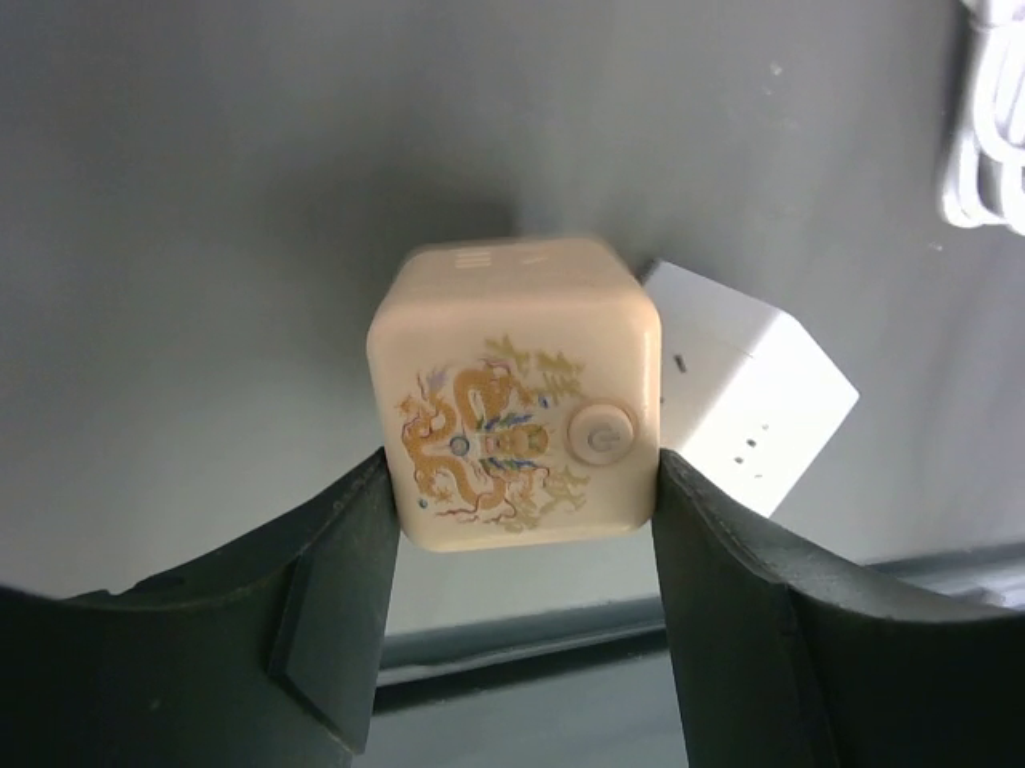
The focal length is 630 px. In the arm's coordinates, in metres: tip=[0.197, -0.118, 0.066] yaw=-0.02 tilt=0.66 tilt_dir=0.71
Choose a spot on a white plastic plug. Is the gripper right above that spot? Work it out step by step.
White plastic plug: pixel (756, 399)
Where the gripper would land: (524, 465)
Gap right in the picture ≈ 0.073 m
Gap up in the picture ≈ 0.000 m
Picture right, in the arm's axes = (cos(yaw), sin(yaw)) = (cos(-0.02), sin(-0.02)) = (1.000, -0.020)
Picture up, in the arm's axes = (-sin(yaw), cos(yaw)) = (0.020, 1.000)
Move = gap right * picture right + gap up * picture up = 0.073 * (1.000, -0.020) + 0.000 * (0.020, 1.000) = (0.073, -0.001) m
New position = tip + move = (0.197, -0.118) + (0.073, -0.001) = (0.270, -0.119) m
Length of the move = sqrt(0.073^2 + (-0.001)^2) = 0.073 m
Lined up (within 0.02 m)? 0.073 >= 0.02, so no
